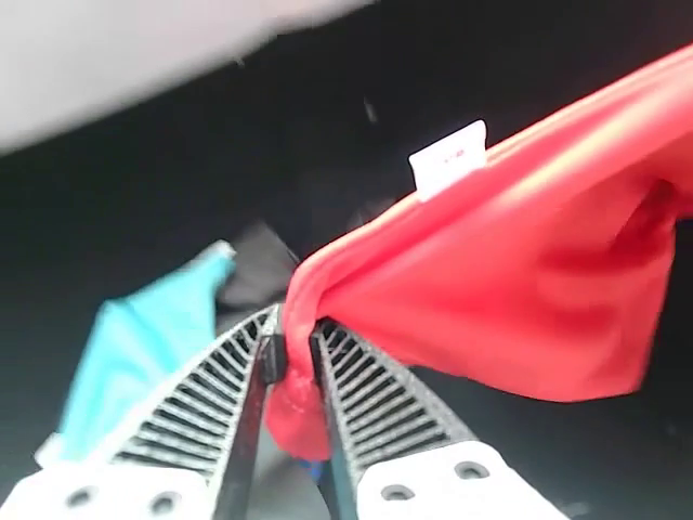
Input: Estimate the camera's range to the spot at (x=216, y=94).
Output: About 47.8 centimeters
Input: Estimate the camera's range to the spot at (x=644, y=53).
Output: About 36.3 centimeters
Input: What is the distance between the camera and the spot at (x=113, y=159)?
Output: About 49.9 centimeters
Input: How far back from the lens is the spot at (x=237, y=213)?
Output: About 44.9 centimeters
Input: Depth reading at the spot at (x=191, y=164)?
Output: About 48.2 centimeters
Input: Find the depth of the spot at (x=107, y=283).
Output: About 47.6 centimeters
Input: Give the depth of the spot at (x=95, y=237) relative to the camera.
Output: About 49.6 centimeters
